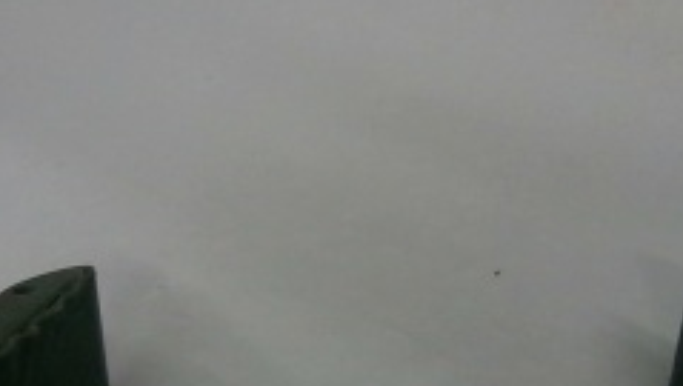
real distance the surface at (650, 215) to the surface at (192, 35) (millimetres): 99
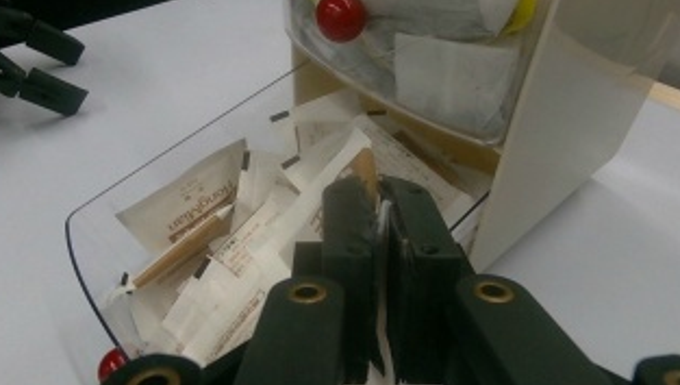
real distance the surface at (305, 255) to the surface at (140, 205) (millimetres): 145
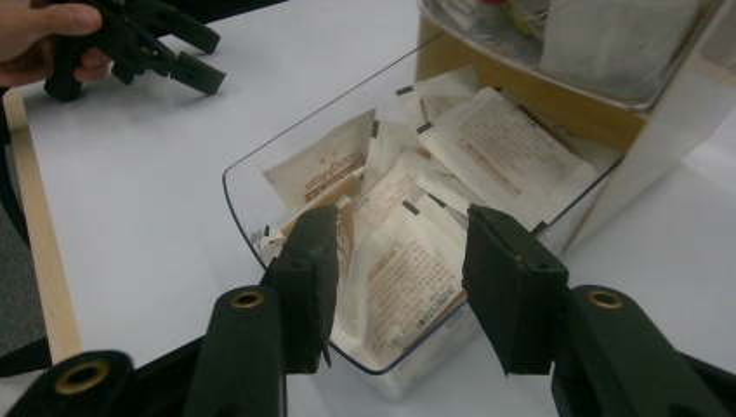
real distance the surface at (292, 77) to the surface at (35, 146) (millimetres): 210
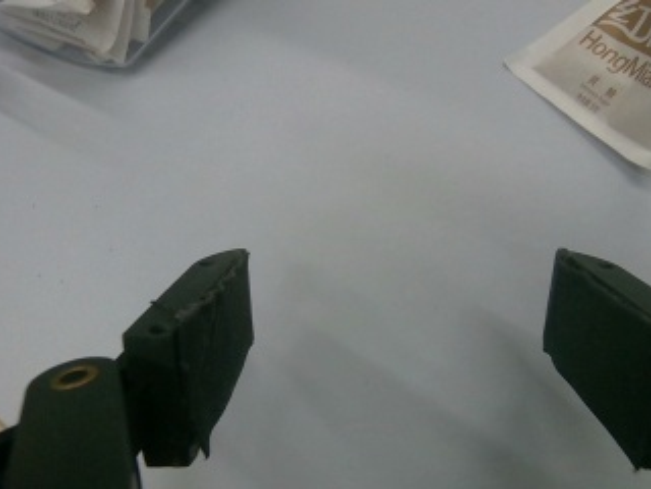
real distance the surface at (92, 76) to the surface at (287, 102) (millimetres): 83
